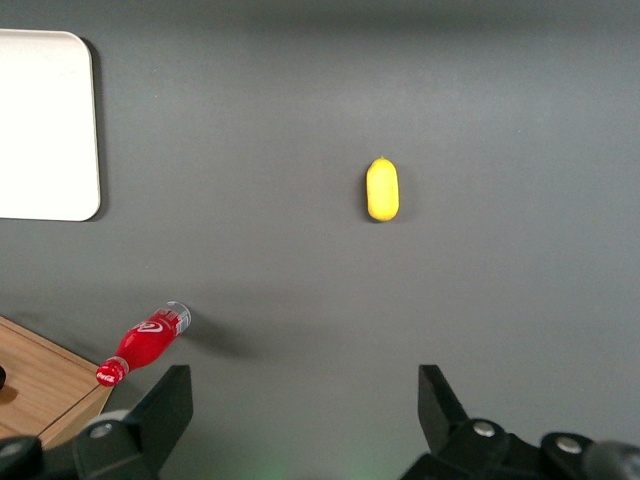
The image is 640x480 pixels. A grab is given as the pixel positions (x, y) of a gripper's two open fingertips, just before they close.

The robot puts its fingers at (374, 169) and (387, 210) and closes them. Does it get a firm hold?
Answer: No

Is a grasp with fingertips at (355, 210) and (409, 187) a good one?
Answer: Yes

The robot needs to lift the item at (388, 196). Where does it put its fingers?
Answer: [[359, 190], [402, 189]]

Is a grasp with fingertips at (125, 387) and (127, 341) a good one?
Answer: Yes

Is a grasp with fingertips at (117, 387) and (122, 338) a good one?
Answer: Yes

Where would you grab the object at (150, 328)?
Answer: [[109, 340], [142, 378]]

